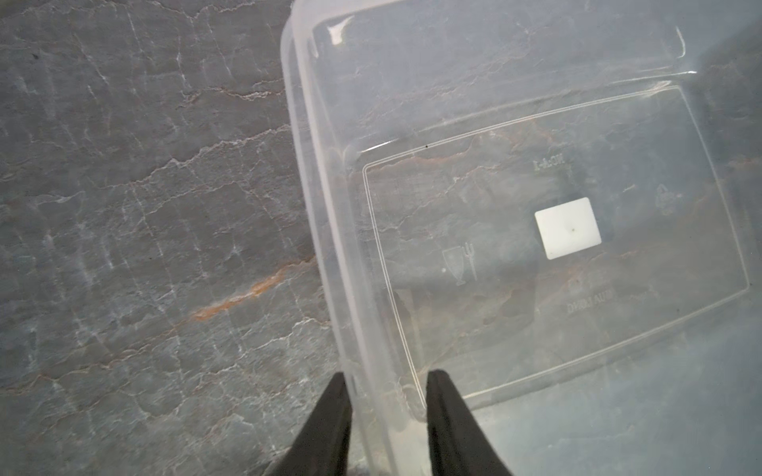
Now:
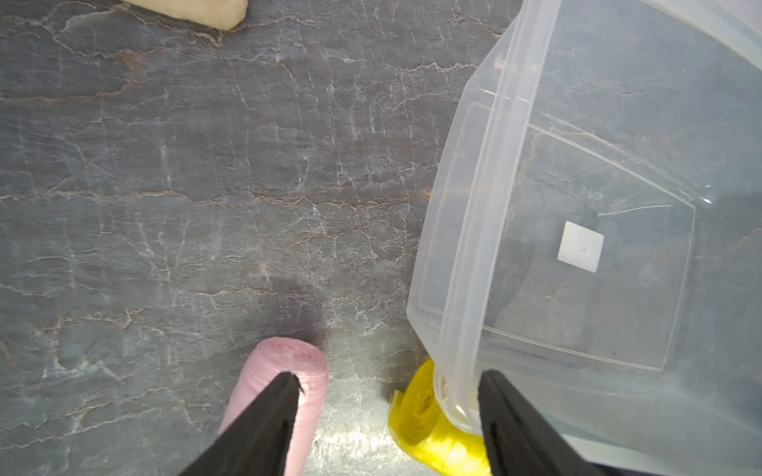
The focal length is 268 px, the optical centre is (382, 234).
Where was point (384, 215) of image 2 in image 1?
[151, 362]
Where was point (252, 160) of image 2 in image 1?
out of view
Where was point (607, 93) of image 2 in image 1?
[421, 101]
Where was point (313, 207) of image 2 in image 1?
[59, 383]
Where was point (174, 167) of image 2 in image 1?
out of view
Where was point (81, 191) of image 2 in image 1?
out of view
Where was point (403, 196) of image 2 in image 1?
[171, 329]
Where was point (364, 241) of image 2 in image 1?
[132, 402]
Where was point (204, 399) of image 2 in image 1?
out of view
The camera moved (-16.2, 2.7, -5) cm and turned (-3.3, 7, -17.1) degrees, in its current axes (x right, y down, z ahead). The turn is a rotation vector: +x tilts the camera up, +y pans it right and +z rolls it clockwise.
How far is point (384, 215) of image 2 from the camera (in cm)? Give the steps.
Same point in image 1: (151, 362)
Lens distortion: small, but non-square pixels can throw off triangulation
Depth ≈ 18.5 cm
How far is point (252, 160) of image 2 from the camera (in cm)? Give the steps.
Same point in image 1: out of view, so can't triangulate
Depth ≈ 16.6 cm
